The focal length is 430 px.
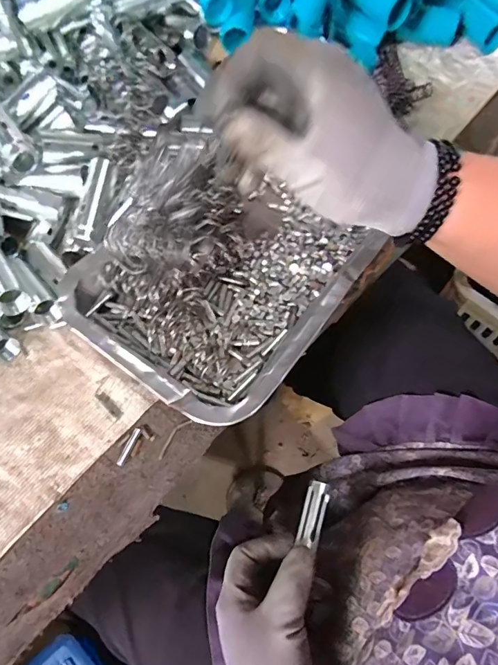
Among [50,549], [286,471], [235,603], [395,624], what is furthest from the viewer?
[286,471]

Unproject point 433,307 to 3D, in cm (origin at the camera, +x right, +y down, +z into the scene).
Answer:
(20.2, -1.9, 50.0)

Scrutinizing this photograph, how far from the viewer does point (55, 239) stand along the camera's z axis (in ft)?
1.254

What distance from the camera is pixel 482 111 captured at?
48.0cm

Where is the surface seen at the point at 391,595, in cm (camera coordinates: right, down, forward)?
(8.4, 15.7, 23.2)

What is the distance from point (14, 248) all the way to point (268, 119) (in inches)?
10.00

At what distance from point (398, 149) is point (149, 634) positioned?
0.400 m

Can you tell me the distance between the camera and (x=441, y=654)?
7.08 inches

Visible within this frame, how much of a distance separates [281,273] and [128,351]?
14.3 centimetres

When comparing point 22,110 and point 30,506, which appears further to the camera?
point 22,110

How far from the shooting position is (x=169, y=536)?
1.215 feet

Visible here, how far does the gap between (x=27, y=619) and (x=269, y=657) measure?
0.161 metres

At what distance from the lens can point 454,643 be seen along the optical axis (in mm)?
181

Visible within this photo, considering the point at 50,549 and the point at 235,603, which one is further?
the point at 235,603

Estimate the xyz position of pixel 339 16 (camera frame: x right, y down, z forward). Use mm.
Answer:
(89, -307, 510)

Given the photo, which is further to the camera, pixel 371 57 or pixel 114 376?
pixel 371 57

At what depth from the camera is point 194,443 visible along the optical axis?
29.8cm

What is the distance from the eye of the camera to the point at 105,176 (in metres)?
0.379

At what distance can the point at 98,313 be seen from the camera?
34.3 cm

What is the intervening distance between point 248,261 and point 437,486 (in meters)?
0.262

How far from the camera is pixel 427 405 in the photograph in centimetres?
43.8

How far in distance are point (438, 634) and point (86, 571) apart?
0.216 m

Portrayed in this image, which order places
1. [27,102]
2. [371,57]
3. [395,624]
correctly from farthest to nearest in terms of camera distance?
[371,57] > [27,102] > [395,624]
